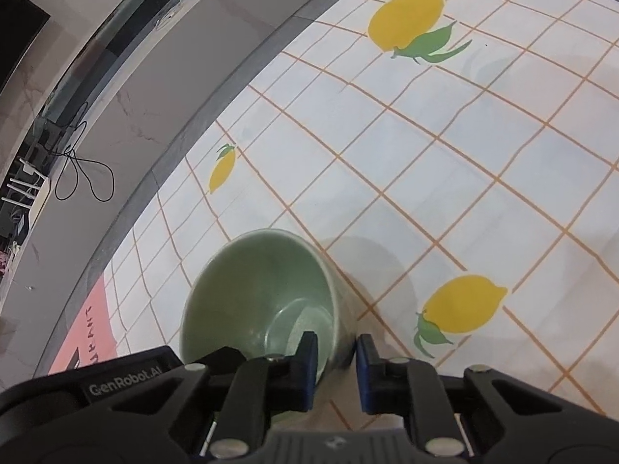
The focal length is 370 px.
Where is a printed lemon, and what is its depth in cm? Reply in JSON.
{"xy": [464, 303], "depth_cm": 16.6}
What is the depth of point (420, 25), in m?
0.24
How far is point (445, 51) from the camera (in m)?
0.22
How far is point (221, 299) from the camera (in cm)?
18.3
